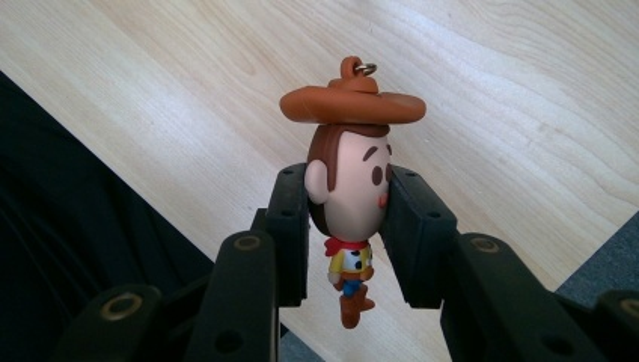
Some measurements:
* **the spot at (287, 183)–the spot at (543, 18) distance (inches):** 10
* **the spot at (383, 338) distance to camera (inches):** 10
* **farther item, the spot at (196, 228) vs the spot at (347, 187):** spot at (196, 228)
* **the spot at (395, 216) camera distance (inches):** 4
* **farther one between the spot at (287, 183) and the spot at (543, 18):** spot at (543, 18)
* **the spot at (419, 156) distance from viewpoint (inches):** 10
